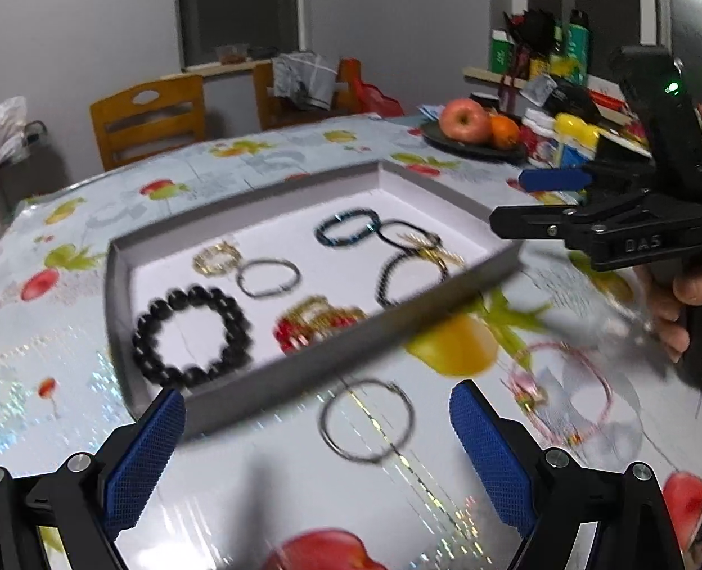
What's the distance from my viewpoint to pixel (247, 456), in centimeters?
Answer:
14.8 cm
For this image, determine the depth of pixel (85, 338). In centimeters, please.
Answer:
19.9 cm
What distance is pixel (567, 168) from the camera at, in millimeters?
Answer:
217 mm
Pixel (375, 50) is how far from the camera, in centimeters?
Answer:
131.6 cm
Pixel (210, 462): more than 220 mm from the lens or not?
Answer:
No
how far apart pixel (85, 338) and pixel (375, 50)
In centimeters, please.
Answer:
160.7 cm
